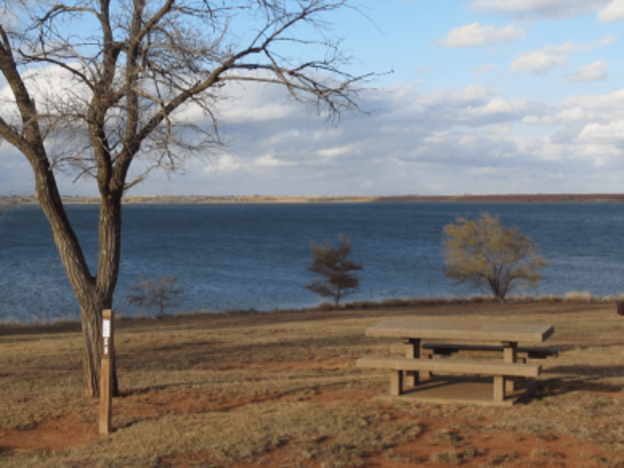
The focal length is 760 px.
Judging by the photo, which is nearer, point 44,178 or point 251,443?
point 251,443

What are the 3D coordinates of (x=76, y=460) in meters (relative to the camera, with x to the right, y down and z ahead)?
(-2.00, 1.95, 6.82)

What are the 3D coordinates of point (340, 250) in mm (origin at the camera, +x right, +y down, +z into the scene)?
(1463, 817, 36642)

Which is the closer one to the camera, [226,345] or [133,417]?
[133,417]

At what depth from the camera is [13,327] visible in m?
24.0

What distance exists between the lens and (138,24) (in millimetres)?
9436

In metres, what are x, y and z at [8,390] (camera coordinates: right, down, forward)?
(-3.97, 2.07, 10.58)

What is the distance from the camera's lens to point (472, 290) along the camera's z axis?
43940mm

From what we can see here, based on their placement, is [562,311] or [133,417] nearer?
[133,417]

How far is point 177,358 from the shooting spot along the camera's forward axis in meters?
13.9

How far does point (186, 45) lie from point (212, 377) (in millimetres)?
4758

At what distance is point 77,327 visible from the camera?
2406 cm

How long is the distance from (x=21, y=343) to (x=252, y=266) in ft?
138

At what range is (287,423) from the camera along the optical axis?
306 inches

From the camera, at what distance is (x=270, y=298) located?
135ft

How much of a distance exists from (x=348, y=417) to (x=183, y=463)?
6.77 ft

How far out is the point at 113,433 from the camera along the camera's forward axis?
7.95 m

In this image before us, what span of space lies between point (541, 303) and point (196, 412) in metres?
21.3

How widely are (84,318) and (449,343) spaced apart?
16.0 ft

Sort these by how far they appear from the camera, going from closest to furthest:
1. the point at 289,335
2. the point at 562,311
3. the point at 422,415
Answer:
the point at 422,415 < the point at 289,335 < the point at 562,311

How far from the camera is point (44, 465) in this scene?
263 inches

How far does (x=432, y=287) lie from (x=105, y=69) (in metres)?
39.2

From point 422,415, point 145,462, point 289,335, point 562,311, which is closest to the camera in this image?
point 145,462
